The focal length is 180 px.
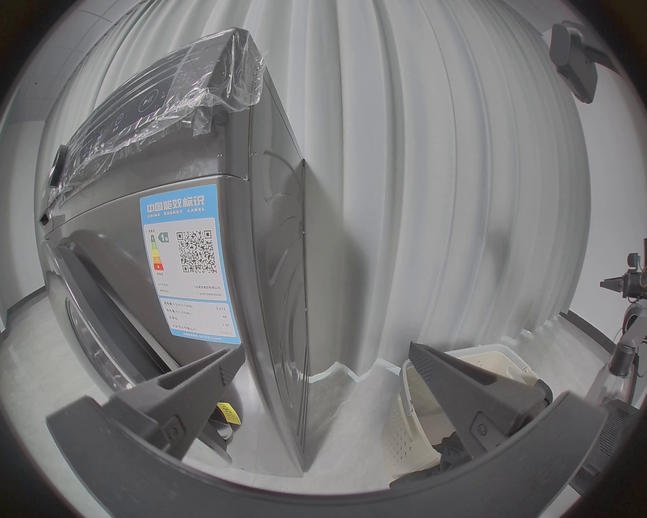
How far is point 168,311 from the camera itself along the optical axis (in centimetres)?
10.9

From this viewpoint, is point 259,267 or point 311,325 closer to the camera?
point 259,267

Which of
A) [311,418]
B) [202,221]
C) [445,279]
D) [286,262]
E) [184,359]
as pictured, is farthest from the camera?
[445,279]

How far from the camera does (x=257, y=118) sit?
0.352 feet

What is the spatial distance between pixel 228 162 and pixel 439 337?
2.988 ft

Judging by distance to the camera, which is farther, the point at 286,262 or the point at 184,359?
the point at 286,262

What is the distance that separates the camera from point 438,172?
46.3 centimetres

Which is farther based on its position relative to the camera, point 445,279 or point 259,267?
point 445,279

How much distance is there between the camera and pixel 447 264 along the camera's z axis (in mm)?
600

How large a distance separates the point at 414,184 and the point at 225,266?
61.9 cm

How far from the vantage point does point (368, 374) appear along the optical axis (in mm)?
702

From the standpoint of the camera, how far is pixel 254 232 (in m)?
0.124

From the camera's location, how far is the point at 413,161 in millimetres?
505

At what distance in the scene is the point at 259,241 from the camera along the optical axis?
0.136m

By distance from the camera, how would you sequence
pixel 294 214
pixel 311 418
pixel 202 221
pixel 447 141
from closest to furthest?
pixel 202 221 < pixel 294 214 < pixel 447 141 < pixel 311 418

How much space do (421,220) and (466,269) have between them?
0.902 ft

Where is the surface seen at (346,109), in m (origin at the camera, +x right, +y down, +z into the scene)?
(0.078, -0.489, 0.463)

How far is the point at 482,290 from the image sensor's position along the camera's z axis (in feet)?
2.052

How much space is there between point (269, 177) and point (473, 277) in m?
0.744

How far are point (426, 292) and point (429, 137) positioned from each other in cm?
53.1

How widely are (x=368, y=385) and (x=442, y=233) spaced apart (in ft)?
2.208

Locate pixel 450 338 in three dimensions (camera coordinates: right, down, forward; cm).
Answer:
(56.0, 34.9, 62.5)

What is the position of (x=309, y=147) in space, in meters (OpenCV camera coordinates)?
(-0.037, -0.307, 0.433)
